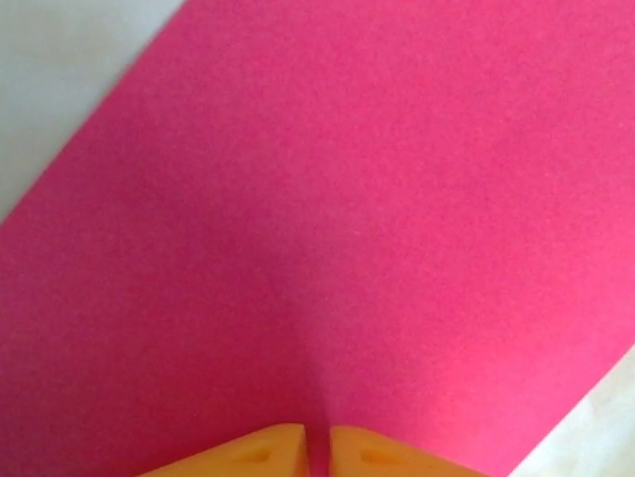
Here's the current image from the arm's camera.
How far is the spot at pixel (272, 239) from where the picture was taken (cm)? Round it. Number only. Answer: 8
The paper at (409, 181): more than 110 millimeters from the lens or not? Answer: No
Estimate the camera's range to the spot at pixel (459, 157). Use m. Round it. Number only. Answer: 0.09
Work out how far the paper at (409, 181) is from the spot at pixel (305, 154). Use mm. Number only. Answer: 18
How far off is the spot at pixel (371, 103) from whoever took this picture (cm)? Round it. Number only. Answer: 8
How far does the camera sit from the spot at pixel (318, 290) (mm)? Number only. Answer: 83
